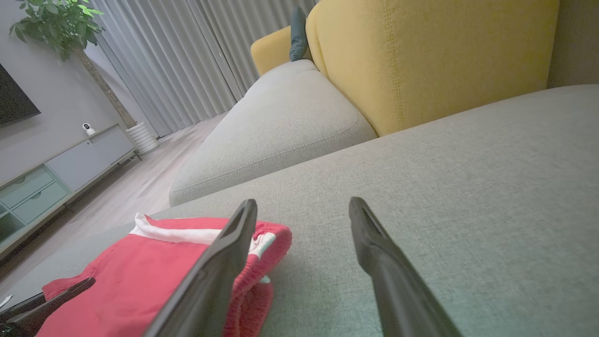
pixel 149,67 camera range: 3.27 m.
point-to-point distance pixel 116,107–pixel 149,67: 0.85 m.
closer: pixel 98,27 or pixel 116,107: Pixel 98,27.
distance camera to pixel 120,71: 3.27 m.
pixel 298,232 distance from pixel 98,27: 3.68 m.
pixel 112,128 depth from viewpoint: 2.57 m.
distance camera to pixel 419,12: 0.34 m.
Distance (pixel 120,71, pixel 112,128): 1.33 m.
